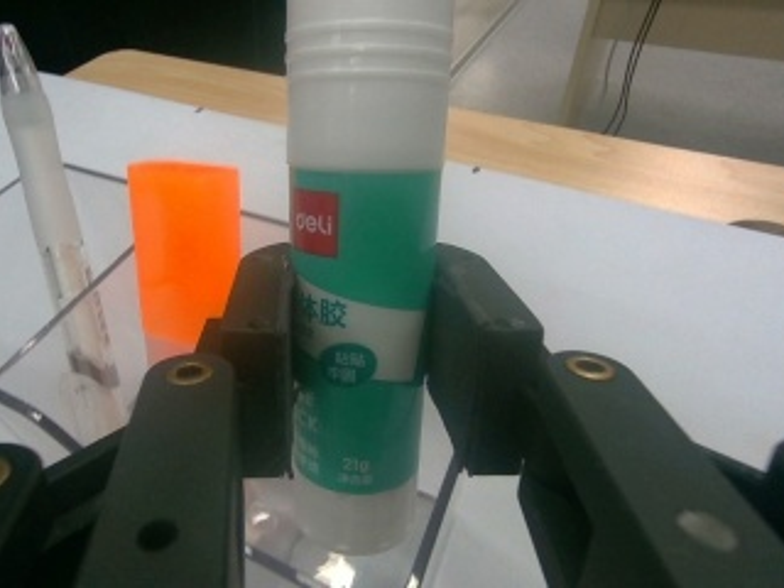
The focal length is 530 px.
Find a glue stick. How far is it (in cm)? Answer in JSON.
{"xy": [366, 45], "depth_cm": 7.9}
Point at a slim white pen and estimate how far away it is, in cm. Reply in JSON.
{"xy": [23, 99], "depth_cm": 13.1}
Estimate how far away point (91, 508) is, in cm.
6.6
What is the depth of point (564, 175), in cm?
32.8
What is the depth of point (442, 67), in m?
0.083
